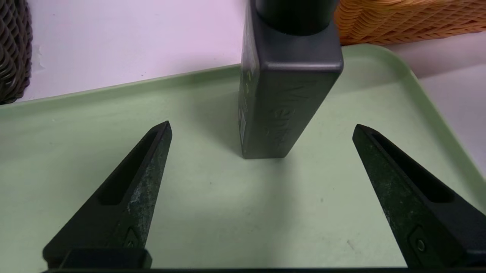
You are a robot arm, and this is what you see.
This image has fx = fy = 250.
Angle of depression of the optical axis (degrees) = 64
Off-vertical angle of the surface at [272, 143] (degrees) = 1
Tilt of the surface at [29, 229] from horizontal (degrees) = 0
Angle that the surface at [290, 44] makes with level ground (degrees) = 4
